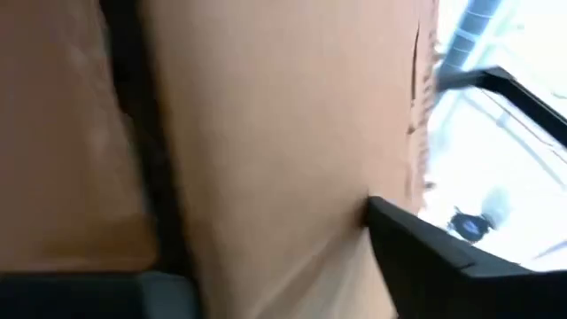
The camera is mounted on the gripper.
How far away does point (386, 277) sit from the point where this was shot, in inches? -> 3.5 in.
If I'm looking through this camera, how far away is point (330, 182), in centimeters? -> 8.5 cm.
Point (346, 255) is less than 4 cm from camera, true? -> No.
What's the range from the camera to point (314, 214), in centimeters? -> 8.0 cm.
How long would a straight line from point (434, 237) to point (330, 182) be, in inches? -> 1.2 in.
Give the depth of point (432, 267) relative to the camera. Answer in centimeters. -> 6.5 cm.
